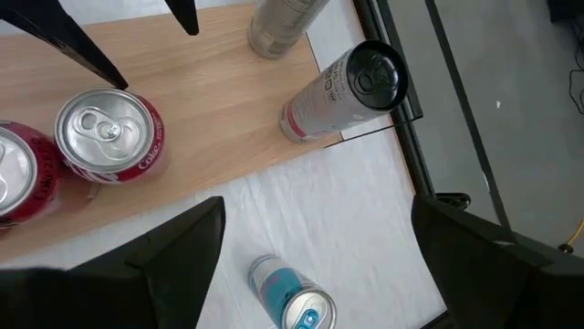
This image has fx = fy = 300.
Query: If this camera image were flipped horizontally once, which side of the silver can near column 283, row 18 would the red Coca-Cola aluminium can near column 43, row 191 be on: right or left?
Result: Right
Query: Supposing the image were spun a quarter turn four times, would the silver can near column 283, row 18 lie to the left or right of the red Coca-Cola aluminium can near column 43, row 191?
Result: Right
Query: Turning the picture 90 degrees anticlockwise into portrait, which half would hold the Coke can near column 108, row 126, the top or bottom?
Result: Bottom
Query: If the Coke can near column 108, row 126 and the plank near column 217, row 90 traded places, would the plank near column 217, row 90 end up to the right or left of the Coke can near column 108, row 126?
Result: Left
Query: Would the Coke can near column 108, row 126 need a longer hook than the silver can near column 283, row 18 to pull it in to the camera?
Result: No
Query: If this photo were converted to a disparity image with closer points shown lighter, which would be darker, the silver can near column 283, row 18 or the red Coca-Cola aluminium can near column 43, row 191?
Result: The silver can
